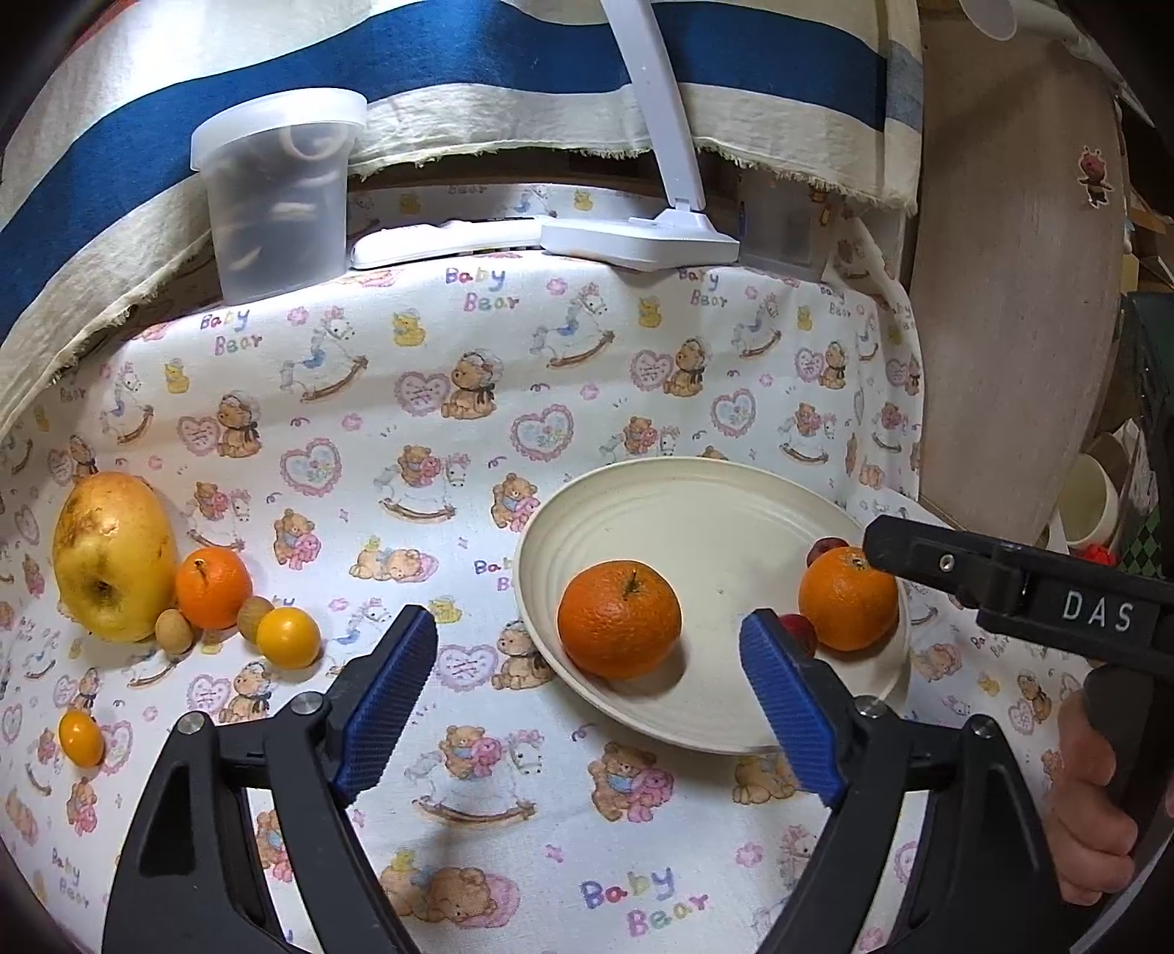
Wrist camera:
how wide the orange is? No need to be exact. Spell it out.
five centimetres

What's the camera's distance to the cream plate? No need to be exact. Spell it out.
twenty-six centimetres

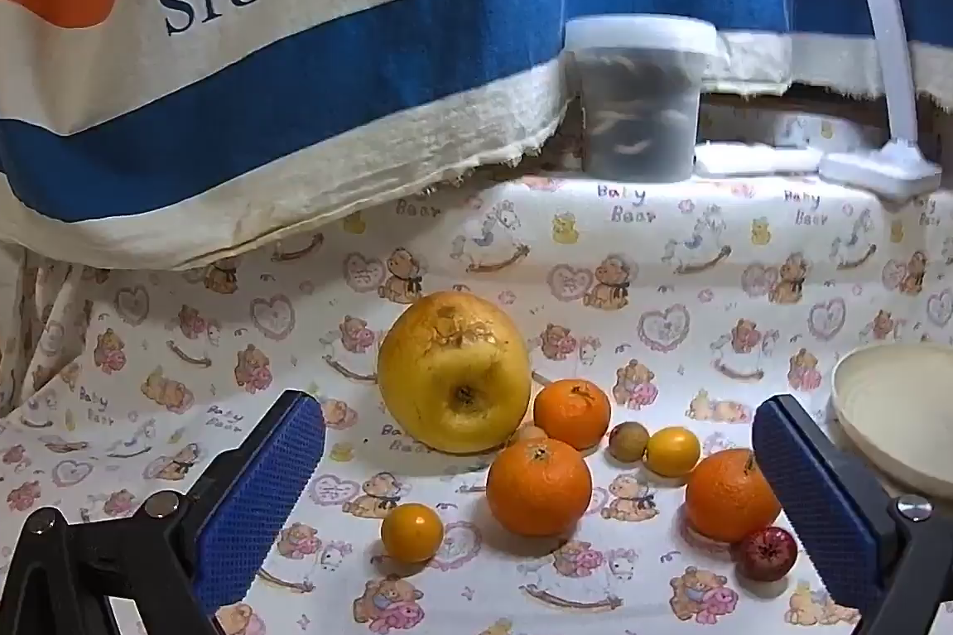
how wide the large yellow fruit is? No need to be exact. Spell it out.
nine centimetres

What's the camera's distance to the large yellow fruit? No need to be exact. Spell it out.
twenty-five centimetres

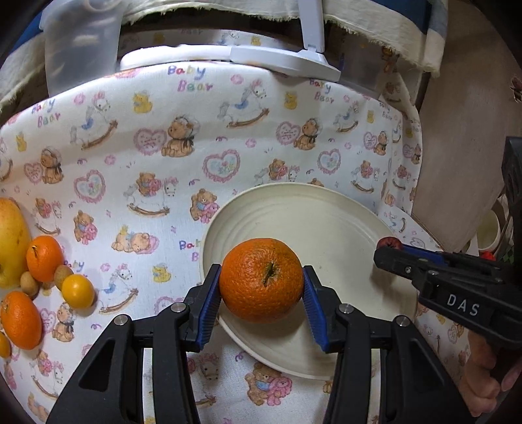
What's the camera's distance to the printed cloth? No need to be exact. Spell it out.
fifteen centimetres

